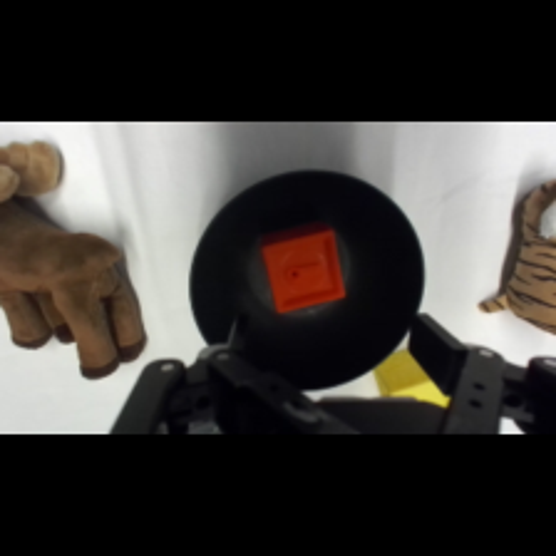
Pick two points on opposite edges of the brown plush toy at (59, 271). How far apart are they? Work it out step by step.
Physical span ≈ 19.4 cm
Edge pixels: (21, 146), (92, 378)
Span in pixels = √((92 - 21)² + (378 - 146)²) = 243 px
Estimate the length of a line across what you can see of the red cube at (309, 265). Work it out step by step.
Physical span ≈ 5.5 cm
Edge pixels: (269, 276), (339, 258)
Span in pixels = √((339 - 269)² + (276 - 258)²) = 72 px
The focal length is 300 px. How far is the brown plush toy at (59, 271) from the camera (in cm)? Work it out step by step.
Depth = focal length · physical span / span in pixels = 300 · 19.4 / 243 = 24.0 cm
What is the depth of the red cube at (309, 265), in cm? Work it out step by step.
Depth = focal length · physical span / span in pixels = 300 · 5.5 / 72 = 22.9 cm
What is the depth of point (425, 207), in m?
0.27
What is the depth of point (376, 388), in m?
0.33
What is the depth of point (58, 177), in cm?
24.3
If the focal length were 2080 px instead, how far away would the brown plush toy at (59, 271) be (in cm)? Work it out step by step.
Depth = focal length · physical span / span in pixels = 2080 · 19.4 / 243 = 166.1 cm
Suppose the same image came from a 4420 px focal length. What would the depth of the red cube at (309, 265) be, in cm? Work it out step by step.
Depth = focal length · physical span / span in pixels = 4420 · 5.5 / 72 = 337.6 cm
